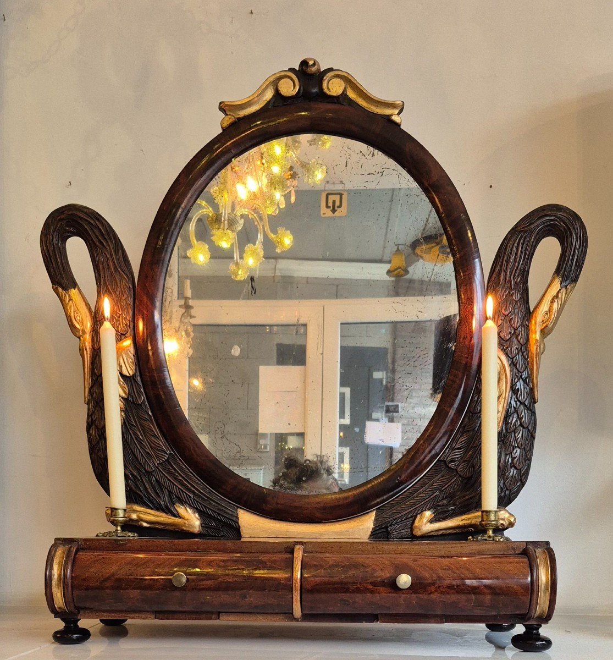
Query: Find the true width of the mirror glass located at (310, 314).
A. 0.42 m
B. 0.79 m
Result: A.
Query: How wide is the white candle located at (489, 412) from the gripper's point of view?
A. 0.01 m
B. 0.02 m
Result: B.
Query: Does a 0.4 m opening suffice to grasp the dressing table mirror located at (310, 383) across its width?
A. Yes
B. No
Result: B.
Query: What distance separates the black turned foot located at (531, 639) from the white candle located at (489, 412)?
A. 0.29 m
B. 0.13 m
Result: A.
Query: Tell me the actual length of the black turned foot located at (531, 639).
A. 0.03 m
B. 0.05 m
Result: B.
